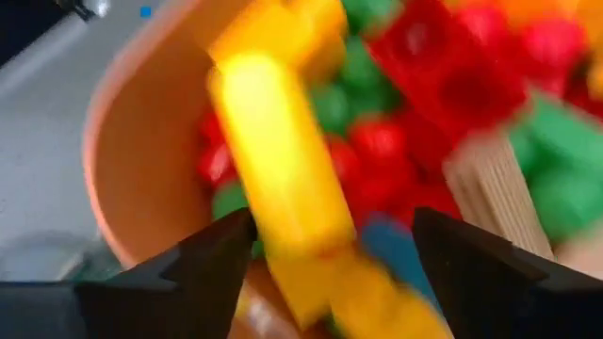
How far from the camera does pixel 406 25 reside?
145mm

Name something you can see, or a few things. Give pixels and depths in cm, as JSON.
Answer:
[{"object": "long yellow block", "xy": [273, 159], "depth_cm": 10.8}]

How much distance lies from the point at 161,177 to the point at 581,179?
180 millimetres

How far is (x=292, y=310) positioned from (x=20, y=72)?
57.54 inches

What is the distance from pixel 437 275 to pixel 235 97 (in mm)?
89

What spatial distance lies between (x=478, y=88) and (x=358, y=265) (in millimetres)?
97

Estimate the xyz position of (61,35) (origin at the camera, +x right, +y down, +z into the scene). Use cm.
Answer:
(-87.7, -49.7, 109.2)

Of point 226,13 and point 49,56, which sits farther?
point 49,56

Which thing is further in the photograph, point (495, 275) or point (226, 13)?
point (226, 13)

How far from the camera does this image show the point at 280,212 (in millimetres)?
107

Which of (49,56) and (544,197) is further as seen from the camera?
(49,56)

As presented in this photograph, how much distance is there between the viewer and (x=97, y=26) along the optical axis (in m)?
1.091

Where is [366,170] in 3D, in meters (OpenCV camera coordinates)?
(0.028, -0.001, 0.140)

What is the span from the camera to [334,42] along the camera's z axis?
14.0cm

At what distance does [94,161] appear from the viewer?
0.103 metres

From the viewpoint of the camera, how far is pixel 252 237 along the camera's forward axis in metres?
0.111

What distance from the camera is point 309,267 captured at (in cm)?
13.1

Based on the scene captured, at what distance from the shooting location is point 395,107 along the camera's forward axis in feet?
0.519
